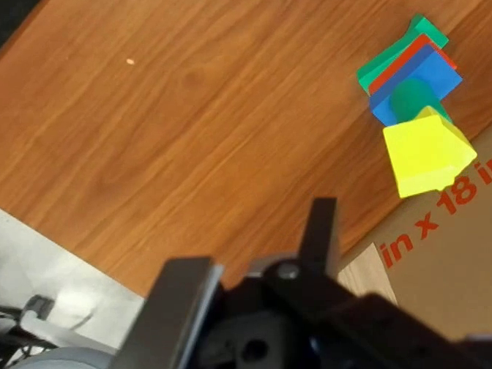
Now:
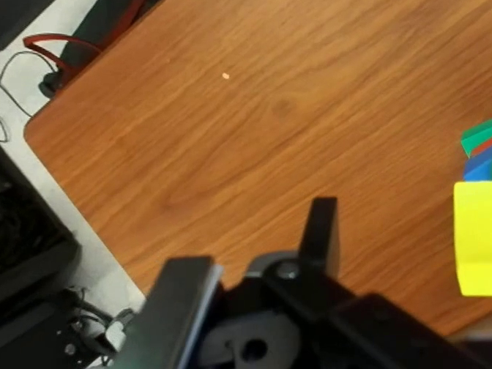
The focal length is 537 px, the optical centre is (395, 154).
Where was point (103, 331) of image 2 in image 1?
[15, 324]
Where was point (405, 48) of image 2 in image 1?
[291, 8]
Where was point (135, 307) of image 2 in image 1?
[44, 293]
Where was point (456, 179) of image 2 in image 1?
[358, 109]
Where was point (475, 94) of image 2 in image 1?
[357, 37]
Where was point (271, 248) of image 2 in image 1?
[212, 200]
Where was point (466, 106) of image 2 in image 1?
[351, 48]
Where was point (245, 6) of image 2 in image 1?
out of view
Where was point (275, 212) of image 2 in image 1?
[208, 169]
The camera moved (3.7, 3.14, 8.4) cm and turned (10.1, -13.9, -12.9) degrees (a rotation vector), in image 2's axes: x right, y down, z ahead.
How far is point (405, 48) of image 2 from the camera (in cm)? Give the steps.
Same point in image 1: (291, 8)
Lens distortion: small
Corrected for the turn = (291, 8) rotated by (-10.1, 13.9, 12.9) degrees = (446, 102)
Disparity in y = 102 - 48 = 54 px
Pixels from centre = 102 - 154 = -52 px
Depth = (focal length * move down - pixels from centre * move ahead) / disparity = (537 * 3.14 - (-52) * 8.4) / 54 = (1686.18 - (-436.8)) / 54 = 2122.98 / 54 = 39.3 cm
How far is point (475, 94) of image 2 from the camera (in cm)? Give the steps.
Same point in image 1: (357, 37)
Lens distortion: small
Corrected for the turn = (357, 37) rotated by (-10.1, 13.9, 12.9) degrees = (503, 141)
Disparity in y = 141 - 94 = 47 px
Pixels from centre = 141 - 154 = -13 px
Depth = (focal length * move down - pixels from centre * move ahead) / disparity = (537 * 3.14 - (-13) * 8.4) / 47 = (1686.18 - (-109.2)) / 47 = 1795.38 / 47 = 38.2 cm
